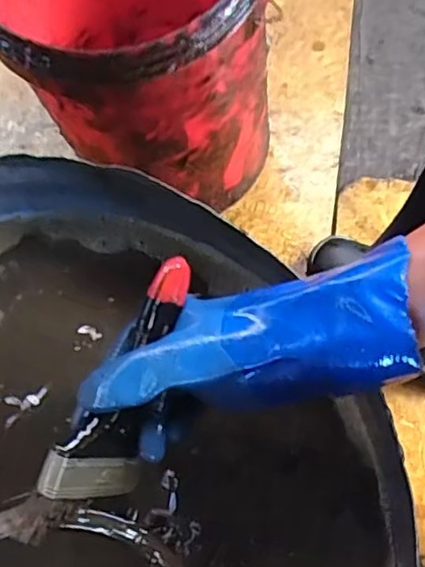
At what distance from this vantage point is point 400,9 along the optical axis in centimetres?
94.7

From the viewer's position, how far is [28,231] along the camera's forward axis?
0.58m

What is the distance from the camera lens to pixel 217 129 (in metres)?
0.75

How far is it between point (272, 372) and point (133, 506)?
0.20 m

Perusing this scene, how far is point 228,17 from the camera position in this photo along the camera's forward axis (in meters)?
0.64

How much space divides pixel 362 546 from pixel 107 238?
1.101ft

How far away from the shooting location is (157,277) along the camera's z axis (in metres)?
0.39

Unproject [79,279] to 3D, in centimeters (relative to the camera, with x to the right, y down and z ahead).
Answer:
(-10.9, 0.2, 55.0)

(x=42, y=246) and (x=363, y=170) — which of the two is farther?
(x=363, y=170)

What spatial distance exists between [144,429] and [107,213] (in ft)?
0.74

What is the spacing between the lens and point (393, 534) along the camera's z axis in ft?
1.41

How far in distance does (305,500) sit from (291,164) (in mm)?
556

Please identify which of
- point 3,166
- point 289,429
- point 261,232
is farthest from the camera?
point 261,232

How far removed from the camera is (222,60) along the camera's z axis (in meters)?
0.67

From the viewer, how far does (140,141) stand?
0.73 meters

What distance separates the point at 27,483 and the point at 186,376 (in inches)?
8.48

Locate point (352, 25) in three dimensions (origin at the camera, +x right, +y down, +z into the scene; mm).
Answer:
(205, -355, 953)

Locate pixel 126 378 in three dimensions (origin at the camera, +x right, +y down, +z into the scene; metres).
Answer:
(-0.050, 0.059, 0.372)

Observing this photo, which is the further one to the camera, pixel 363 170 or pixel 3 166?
pixel 363 170

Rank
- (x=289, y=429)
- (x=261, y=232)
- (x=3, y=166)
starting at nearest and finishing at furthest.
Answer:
(x=289, y=429)
(x=3, y=166)
(x=261, y=232)

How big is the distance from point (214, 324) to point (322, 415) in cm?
15.2

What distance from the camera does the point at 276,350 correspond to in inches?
14.07
